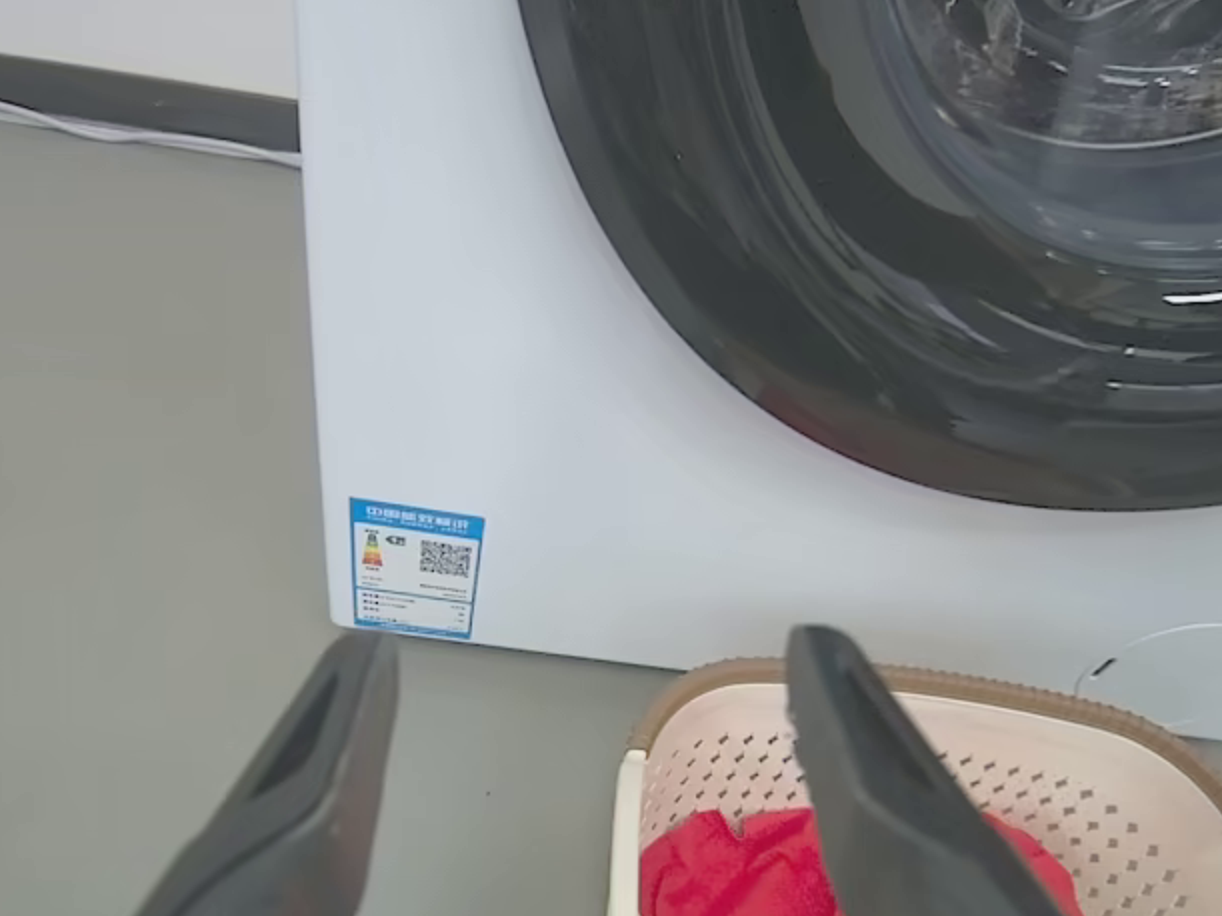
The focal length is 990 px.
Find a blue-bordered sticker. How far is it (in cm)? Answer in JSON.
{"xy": [419, 549], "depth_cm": 55.0}
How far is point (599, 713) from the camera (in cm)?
60.7
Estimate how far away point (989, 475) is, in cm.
44.7
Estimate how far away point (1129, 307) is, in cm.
40.3
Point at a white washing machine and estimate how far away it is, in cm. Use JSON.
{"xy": [1051, 239], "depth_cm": 38.7}
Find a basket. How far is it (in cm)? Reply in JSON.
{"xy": [1059, 759], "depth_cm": 53.0}
